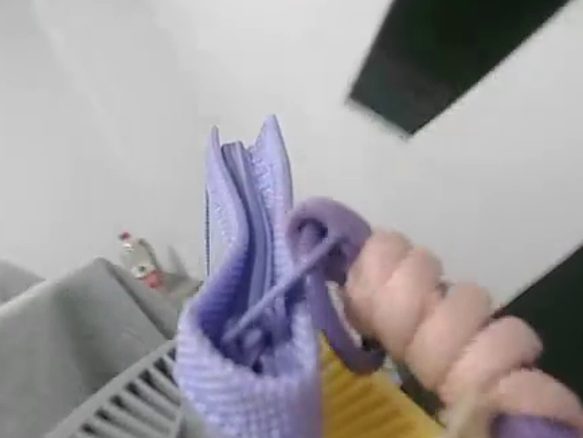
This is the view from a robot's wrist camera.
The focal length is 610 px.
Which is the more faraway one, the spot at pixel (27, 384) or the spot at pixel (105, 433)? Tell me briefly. Probably the spot at pixel (27, 384).
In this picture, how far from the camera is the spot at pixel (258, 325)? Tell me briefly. The spot at pixel (258, 325) sits about 4.0 inches away.
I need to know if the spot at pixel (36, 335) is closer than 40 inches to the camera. Yes.
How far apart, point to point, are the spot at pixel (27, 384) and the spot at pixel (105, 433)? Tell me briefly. Estimated: 21.5 inches.
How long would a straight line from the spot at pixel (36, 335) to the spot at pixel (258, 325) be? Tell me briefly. Looks like 21.5 inches.
